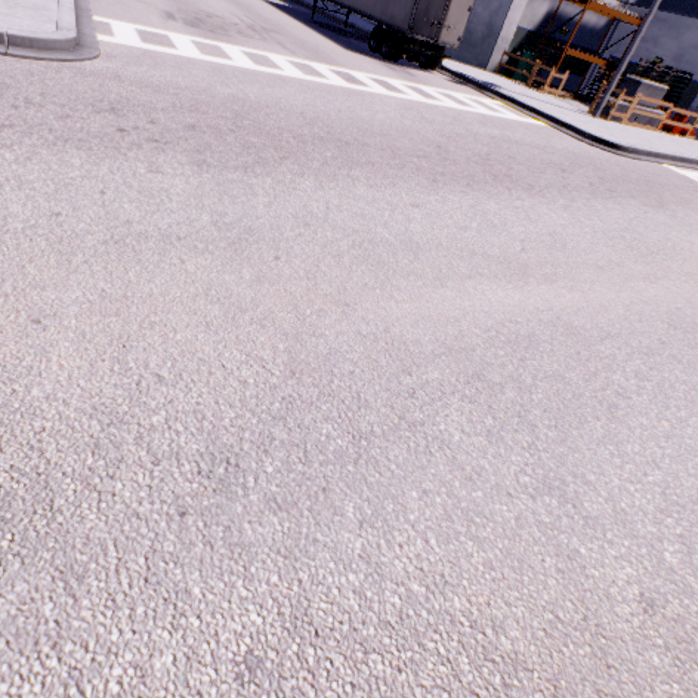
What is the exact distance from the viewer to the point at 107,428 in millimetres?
2744

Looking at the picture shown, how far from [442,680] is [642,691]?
1.05 meters

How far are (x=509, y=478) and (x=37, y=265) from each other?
3891 millimetres

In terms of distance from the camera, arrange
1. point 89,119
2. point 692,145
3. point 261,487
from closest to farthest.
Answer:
point 261,487 < point 89,119 < point 692,145

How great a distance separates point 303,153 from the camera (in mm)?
7471

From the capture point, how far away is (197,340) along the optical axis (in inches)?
138

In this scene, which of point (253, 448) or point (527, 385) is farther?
point (527, 385)

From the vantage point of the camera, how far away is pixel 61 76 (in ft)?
24.1

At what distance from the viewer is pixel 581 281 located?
6.30 m

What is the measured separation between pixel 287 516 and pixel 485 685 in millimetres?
1200

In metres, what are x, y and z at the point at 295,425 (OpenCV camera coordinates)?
(-0.36, 0.49, 3.14)

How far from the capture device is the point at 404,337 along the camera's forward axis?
4230 mm

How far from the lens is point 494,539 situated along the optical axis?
2895 mm

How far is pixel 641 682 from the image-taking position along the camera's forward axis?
2.50m

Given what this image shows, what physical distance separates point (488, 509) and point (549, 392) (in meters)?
1.55

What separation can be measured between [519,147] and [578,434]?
35.5 ft

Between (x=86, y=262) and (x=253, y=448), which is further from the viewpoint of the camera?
(x=86, y=262)

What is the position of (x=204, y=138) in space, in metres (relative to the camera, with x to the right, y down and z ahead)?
(-2.16, -3.16, 6.83)

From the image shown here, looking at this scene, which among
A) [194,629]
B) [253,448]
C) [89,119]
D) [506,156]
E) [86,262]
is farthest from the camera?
[506,156]

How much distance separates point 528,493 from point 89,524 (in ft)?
8.59

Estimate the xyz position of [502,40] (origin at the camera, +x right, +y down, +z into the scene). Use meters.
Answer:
(8.14, -16.48, 24.46)

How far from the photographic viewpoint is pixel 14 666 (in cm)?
186
